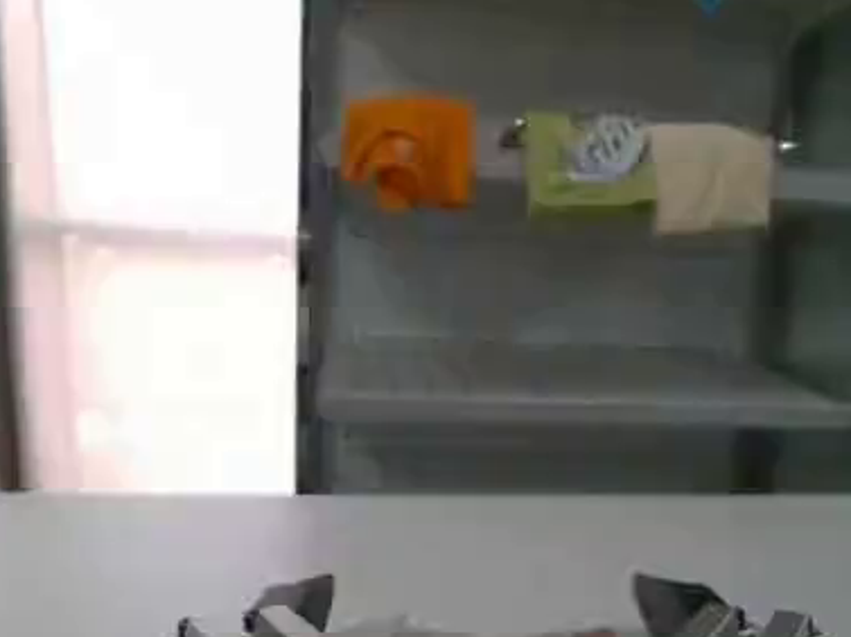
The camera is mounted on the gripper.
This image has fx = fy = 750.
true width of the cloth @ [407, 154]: 7.1 inches
